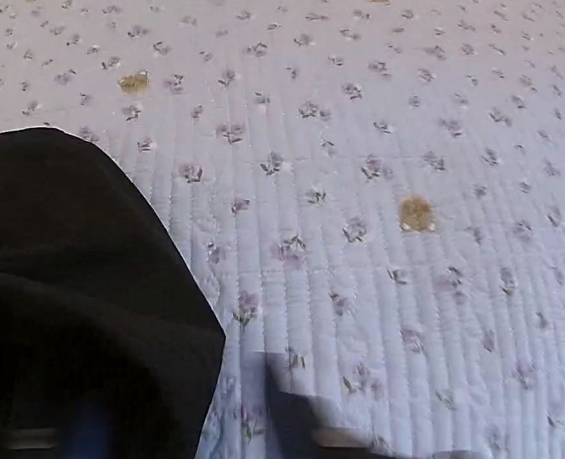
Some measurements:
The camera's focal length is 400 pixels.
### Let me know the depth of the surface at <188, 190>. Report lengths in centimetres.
Somewhere near 23.4 centimetres.

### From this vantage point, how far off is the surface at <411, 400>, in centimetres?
It's about 18.7 centimetres away.

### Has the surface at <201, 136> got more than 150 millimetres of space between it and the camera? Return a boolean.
true

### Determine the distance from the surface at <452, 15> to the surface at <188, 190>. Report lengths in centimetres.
The distance is about 32.5 centimetres.

